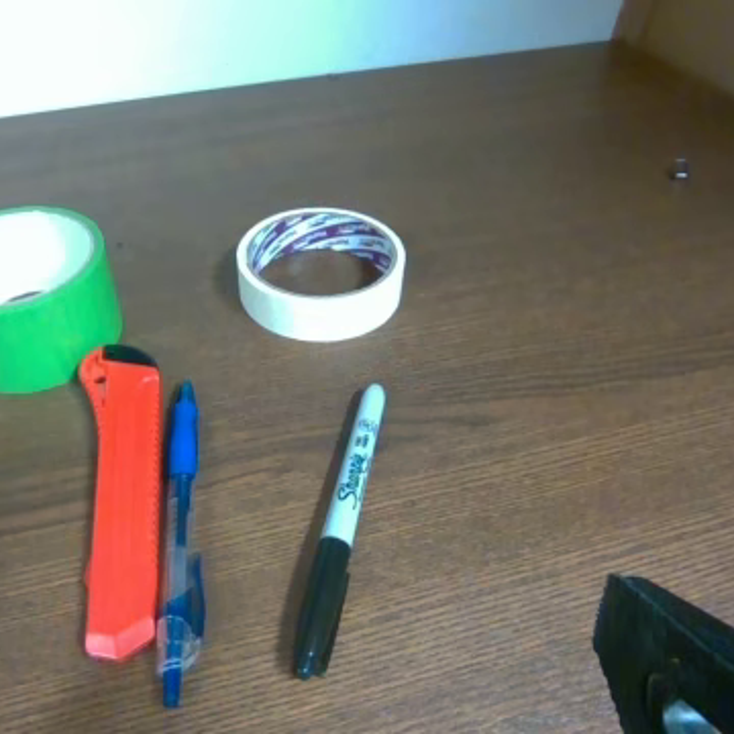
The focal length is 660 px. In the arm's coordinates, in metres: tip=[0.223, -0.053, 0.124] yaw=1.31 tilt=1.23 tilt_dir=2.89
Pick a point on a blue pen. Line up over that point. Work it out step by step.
Blue pen: at (182, 618)
Spot straight below the gripper: below the image
Gap right in the image ≈ -0.040 m
Gap up in the image ≈ 0.061 m
Image right, in the arm's axes = (cos(yaw), sin(yaw)) = (cos(1.31), sin(1.31)) = (0.258, 0.966)
Image up, in the arm's axes = (-sin(yaw), cos(yaw)) = (-0.966, 0.258)
Move = gap right × image right + gap up × image up = -0.040 × (0.258, 0.966) + 0.061 × (-0.966, 0.258) = (-0.069, -0.023) m
Goal = tip + move = (0.223, -0.053) + (-0.069, -0.023) = (0.154, -0.076) m
Length of the move = √((-0.069)² + (-0.023)²) = 0.073 m
Already lined up (within 0.02 m)? 0.073 ≥ 0.02, so no
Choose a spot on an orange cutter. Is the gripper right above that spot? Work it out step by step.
Orange cutter: at (119, 370)
Spot straight below the gripper: below the image
Gap right in the image ≈ -0.083 m
Gap up in the image ≈ 0.175 m
Image right, in the arm's axes = (cos(yaw), sin(yaw)) = (cos(1.31), sin(1.31)) = (0.258, 0.966)
Image up, in the arm's axes = (-sin(yaw), cos(yaw)) = (-0.966, 0.258)
Move = gap right × image right + gap up × image up = -0.083 × (0.258, 0.966) + 0.175 × (-0.966, 0.258) = (-0.190, -0.035) m
Goal = tip + move = (0.223, -0.053) + (-0.190, -0.035) = (0.033, -0.088) m
Length of the move = √((-0.190)² + (-0.035)²) = 0.193 m
Lined up (within 0.02 m)? 0.193 ≥ 0.02, so no
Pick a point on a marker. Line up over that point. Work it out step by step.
Marker: at (327, 582)
Spot straight below the gripper: below the image
Gap right in the image ≈ 0.010 m
Gap up in the image ≈ 0.073 m
Image right, in the arm's axes = (cos(yaw), sin(yaw)) = (cos(1.31), sin(1.31)) = (0.258, 0.966)
Image up, in the arm's axes = (-sin(yaw), cos(yaw)) = (-0.966, 0.258)
Move = gap right × image right + gap up × image up = 0.010 × (0.258, 0.966) + 0.073 × (-0.966, 0.258) = (-0.068, 0.028) m
Goal = tip + move = (0.223, -0.053) + (-0.068, 0.028) = (0.155, -0.025) m
Length of the move = √((-0.068)² + 0.028²) = 0.074 m
Already lined up (within 0.02 m)? 0.074 ≥ 0.02, so no
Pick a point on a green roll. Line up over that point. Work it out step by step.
Green roll: at (11, 278)
Spot straight below the gripper: below the image
Gap right in the image ≈ -0.158 m
Gap up in the image ≈ 0.251 m
Image right, in the arm's axes = (cos(yaw), sin(yaw)) = (cos(1.31), sin(1.31)) = (0.258, 0.966)
Image up, in the arm's axes = (-sin(yaw), cos(yaw)) = (-0.966, 0.258)
Move = gap right × image right + gap up × image up = -0.158 × (0.258, 0.966) + 0.251 × (-0.966, 0.258) = (-0.283, -0.088) m
Goal = tip + move = (0.223, -0.053) + (-0.283, -0.088) = (-0.060, -0.141) m
Length of the move = √((-0.283)² + (-0.088)²) = 0.296 m
Already lined up (within 0.02 m)? 0.296 ≥ 0.02, so no
